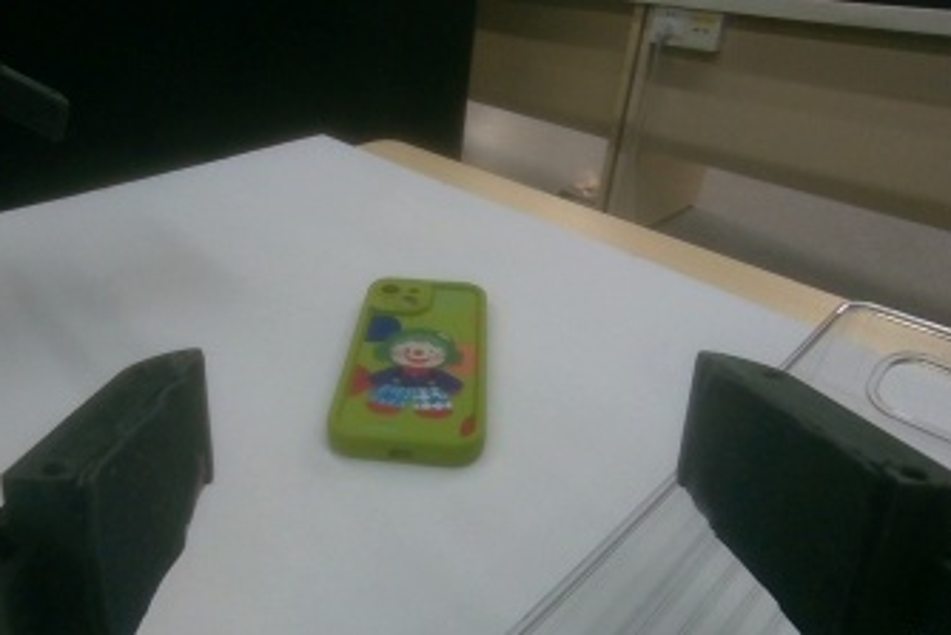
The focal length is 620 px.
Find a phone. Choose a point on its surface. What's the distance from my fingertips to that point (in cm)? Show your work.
Where the fingertips would meet: pixel (439, 378), depth ~ 11.2 cm
Phone: pixel (408, 405), depth ~ 30.3 cm
Ahead = object depth - fingertip depth = 30.3 - 11.2 = 19.1 cm
Right of the fingertips ~ 0.0 cm
Down from the fingertips ~ 2.4 cm
Straight-line distance = sqrt(ahead**2 + right**2 + down**2) = sqrt(19.1**2 + 0.0**2 + 2.4**2) = 19.3 cm
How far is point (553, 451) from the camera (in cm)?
29.2
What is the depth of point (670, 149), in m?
1.641
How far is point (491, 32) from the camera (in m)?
1.892
